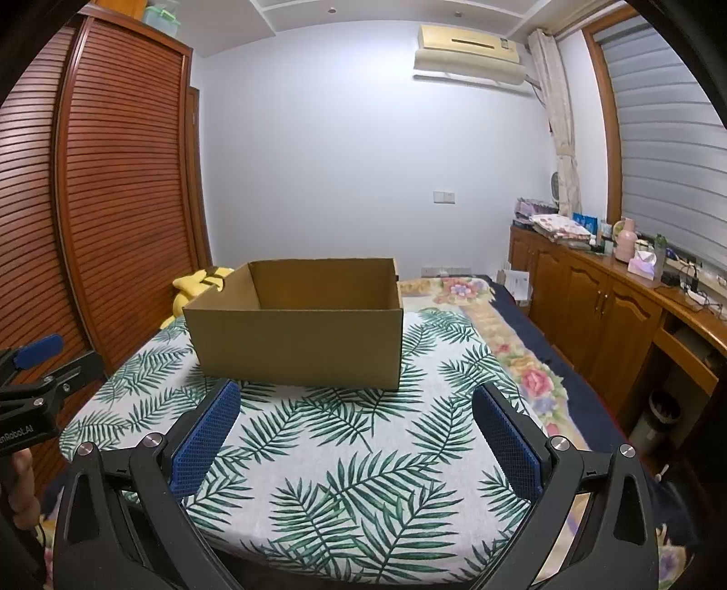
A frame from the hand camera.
Estimate the camera's range to pixel (x=346, y=432).
Answer: Approximately 11.9 inches.
Pixel (x=518, y=312) — depth?
Answer: Approximately 44.3 inches.
Estimate the camera's range to pixel (x=296, y=87).
Answer: Approximately 65.4 inches.
distance camera pixel (x=354, y=207)
Answer: Approximately 80.9 inches.
